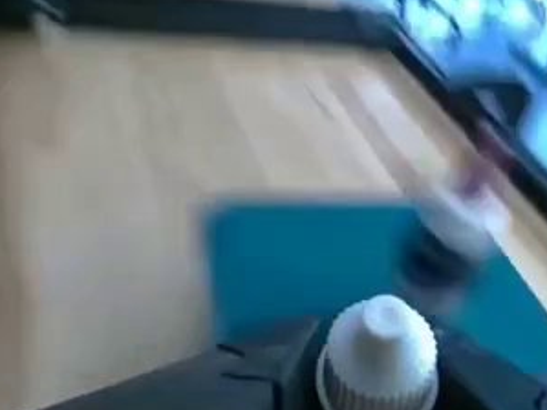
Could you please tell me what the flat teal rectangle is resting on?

The teal rectangle is on a light wood-grained surface.

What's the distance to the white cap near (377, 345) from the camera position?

0.076 metres

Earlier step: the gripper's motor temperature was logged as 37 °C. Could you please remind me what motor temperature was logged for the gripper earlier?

The gripper's motor temperature was logged as 37 °C.

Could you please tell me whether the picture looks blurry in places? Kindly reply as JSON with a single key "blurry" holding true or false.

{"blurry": true}

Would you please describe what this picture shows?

A blurry close-up shows a ridged white cap-like object by the dark gripper, with a flat teal rectangle and a blurred white and dark object on a light wood-grained surface behind it.

